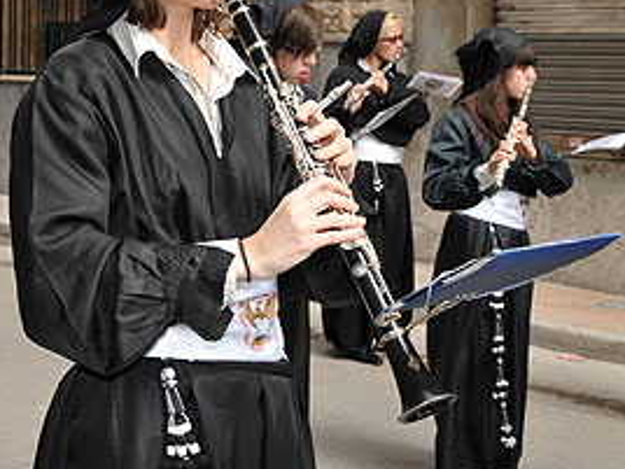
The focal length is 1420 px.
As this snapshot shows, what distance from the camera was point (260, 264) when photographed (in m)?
2.42

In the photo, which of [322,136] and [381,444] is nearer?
[322,136]

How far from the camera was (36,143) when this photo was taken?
247cm

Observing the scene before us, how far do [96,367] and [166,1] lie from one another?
69 centimetres

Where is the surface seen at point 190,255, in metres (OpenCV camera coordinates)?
(-0.21, 0.04, 2.44)

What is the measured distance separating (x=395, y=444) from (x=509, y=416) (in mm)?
812

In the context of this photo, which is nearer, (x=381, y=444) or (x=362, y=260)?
(x=362, y=260)

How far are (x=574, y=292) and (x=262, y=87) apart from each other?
823cm

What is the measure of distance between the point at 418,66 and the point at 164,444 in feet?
30.2

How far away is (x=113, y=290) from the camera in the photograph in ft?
7.83

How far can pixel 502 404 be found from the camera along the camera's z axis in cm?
618

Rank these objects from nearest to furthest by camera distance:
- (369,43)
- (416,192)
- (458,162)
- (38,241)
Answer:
1. (38,241)
2. (458,162)
3. (369,43)
4. (416,192)

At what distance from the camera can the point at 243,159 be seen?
8.65 ft

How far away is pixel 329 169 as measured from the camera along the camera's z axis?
101 inches

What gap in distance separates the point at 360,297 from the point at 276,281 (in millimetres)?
182

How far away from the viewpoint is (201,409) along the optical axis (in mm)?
2549

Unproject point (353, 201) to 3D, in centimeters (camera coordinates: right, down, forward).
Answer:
(7, -6, 245)

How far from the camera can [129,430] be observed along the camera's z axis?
8.27 feet

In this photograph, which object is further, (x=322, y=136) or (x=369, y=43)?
(x=369, y=43)

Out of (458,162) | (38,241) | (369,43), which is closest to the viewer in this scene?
(38,241)

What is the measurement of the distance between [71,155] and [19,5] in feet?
42.9

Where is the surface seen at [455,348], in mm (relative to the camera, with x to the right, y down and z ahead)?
(605, 482, 6196)

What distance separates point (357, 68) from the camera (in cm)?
904
